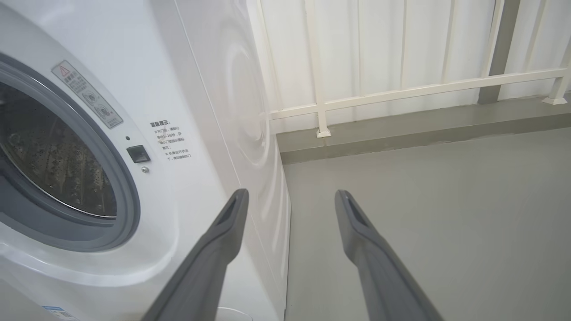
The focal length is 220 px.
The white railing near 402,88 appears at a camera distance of 42.2 inches.
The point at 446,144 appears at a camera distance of 39.8 inches.
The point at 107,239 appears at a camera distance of 14.6 inches.
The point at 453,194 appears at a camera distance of 28.9 inches.
